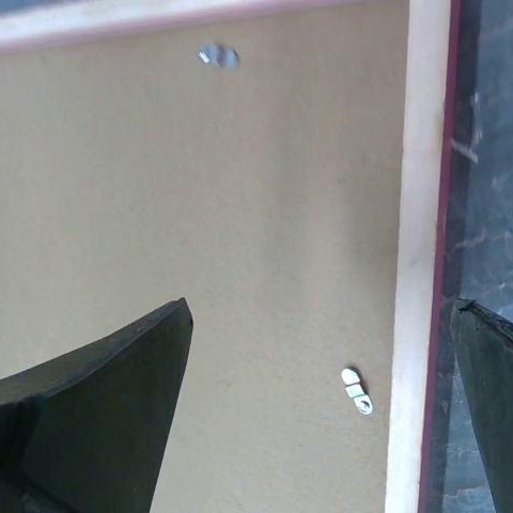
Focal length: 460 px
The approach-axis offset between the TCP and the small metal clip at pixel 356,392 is 1 centimetre.
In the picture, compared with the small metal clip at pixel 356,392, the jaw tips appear higher.
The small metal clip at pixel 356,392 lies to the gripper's right.
